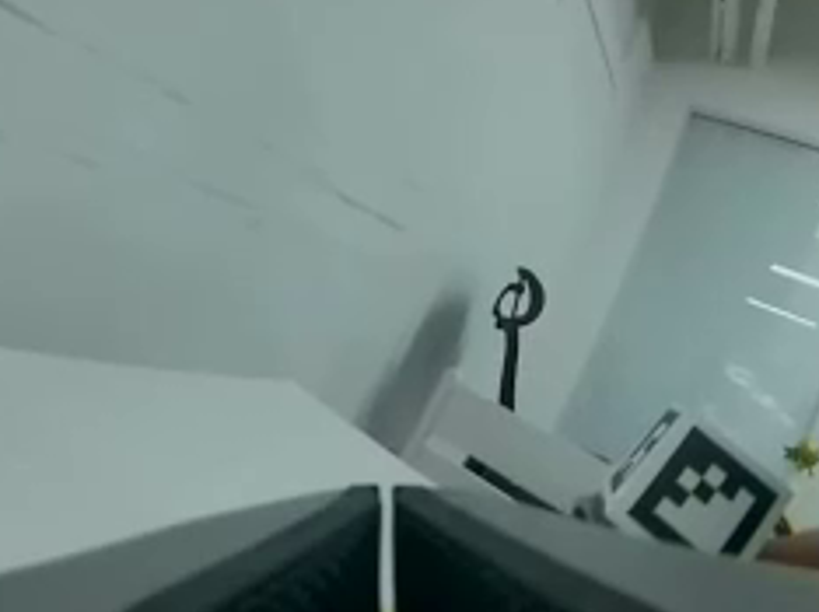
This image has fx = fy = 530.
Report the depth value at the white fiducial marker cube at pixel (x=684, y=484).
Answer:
The scene depth at the white fiducial marker cube at pixel (x=684, y=484) is 19.3 cm.
